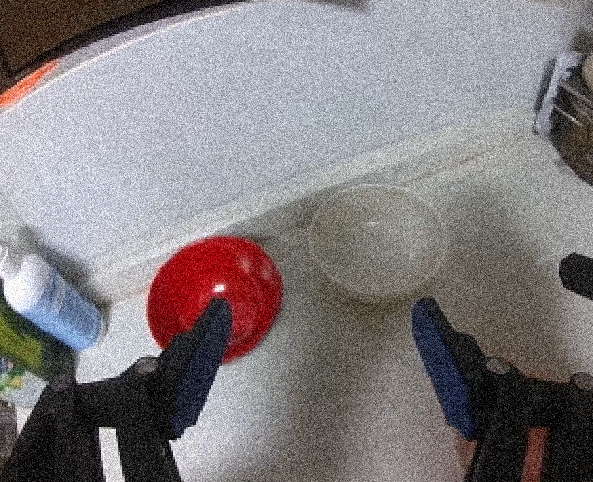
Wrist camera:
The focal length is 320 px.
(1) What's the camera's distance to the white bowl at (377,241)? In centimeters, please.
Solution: 33.9
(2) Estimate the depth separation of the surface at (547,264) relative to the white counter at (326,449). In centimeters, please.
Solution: 6.4
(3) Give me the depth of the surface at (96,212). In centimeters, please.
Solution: 26.3
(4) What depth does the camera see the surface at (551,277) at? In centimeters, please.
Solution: 27.8
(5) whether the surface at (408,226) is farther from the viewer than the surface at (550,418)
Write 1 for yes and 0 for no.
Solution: 1
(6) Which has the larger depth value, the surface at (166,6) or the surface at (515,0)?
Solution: surface at (515,0)
